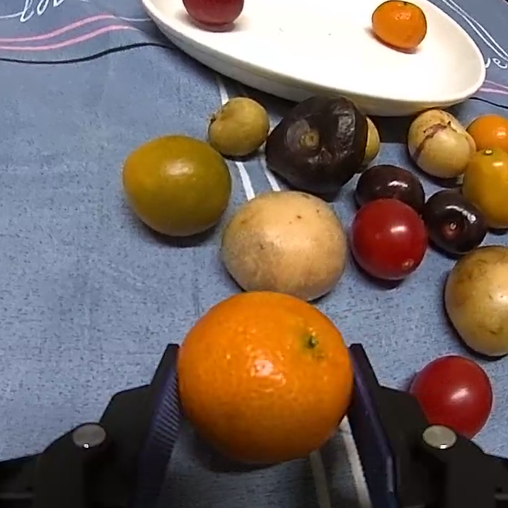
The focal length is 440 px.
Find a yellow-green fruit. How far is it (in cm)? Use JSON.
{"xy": [177, 182], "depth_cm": 14.9}
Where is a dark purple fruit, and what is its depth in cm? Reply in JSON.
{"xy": [386, 182], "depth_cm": 18.2}
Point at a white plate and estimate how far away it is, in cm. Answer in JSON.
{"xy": [299, 38], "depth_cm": 28.5}
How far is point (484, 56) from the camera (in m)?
0.35
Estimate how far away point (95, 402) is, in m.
0.12
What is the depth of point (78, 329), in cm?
13.7
